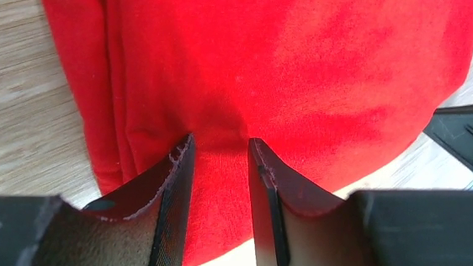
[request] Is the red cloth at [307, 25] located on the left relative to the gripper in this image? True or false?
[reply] False
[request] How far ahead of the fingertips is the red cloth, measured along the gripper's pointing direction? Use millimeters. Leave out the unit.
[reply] 41
